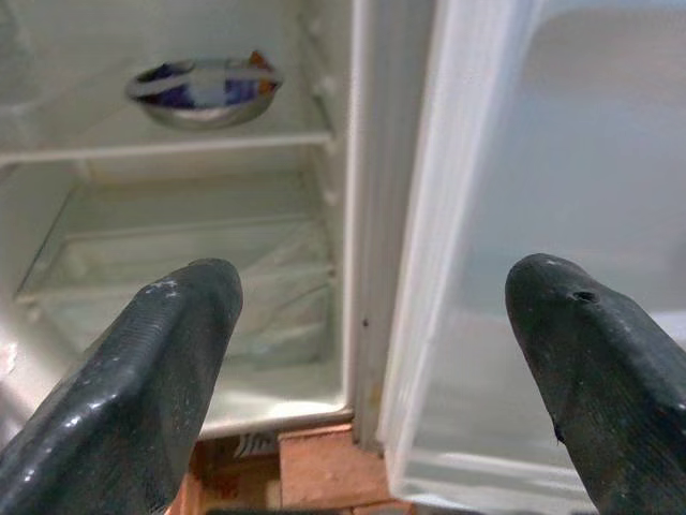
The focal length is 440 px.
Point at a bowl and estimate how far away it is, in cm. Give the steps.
Position in the image: (200, 88)
Opposite edges: (136, 103), (281, 83)
Size in pixels = sqrt((281 - 136)**2 + (103 - 83)**2) = 146 px
Actual size ~ 15.0 cm
Depth = focal length * actual size / size in pixels = 440 * 15.0 / 146 = 45.2 cm
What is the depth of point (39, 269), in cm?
55.9
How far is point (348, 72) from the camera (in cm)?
34.7
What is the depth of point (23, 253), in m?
0.539
